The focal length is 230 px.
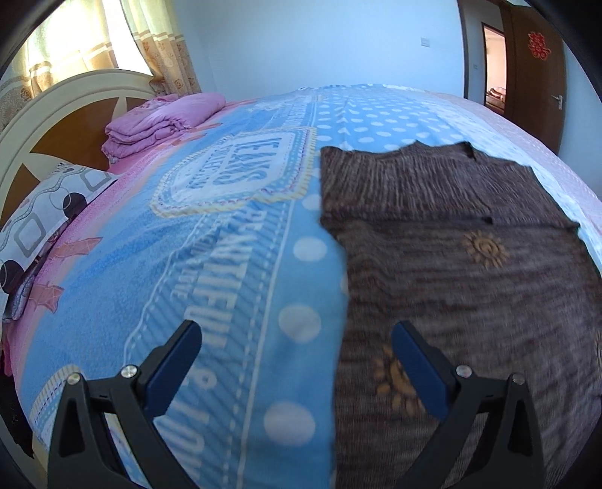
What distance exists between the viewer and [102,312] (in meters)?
0.185

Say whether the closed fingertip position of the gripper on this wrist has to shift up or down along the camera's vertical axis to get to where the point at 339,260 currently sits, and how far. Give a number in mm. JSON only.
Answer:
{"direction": "up", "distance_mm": 31}

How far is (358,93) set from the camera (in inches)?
30.28

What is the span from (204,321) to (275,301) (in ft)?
0.203

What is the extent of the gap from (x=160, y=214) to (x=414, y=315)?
1.147 ft

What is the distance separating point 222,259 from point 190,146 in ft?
1.610

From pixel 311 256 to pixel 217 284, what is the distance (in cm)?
8.8

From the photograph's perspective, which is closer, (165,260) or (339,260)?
(339,260)

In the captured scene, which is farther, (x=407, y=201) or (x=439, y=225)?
(x=407, y=201)

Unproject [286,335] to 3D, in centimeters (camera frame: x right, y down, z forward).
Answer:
(-0.5, 5.6, 15.7)

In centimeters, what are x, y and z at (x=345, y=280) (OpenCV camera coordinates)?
(4.1, 1.9, 18.1)

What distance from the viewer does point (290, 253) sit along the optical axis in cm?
21.0

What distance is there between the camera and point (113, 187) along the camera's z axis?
463mm

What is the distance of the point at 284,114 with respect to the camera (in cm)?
58.2

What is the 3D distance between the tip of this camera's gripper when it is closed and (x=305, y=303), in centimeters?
4.3

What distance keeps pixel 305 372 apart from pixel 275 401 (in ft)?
0.091

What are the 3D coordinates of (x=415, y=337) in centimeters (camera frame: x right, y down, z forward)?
(5.1, 3.4, 8.3)

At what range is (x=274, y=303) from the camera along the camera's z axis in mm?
177

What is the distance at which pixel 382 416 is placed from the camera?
10.6cm

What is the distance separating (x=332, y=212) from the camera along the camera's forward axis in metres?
0.228

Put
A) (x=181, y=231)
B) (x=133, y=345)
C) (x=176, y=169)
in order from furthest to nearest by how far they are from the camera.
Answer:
1. (x=176, y=169)
2. (x=181, y=231)
3. (x=133, y=345)

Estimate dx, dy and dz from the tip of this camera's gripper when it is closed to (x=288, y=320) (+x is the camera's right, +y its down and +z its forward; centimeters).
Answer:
(-0.4, 1.2, 3.5)

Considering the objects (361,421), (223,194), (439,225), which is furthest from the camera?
(223,194)

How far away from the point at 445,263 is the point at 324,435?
16.8 cm

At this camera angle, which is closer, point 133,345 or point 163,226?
point 133,345

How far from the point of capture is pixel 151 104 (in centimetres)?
81.5

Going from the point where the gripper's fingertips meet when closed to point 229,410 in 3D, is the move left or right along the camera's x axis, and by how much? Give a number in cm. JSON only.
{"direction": "left", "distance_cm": 4.2}
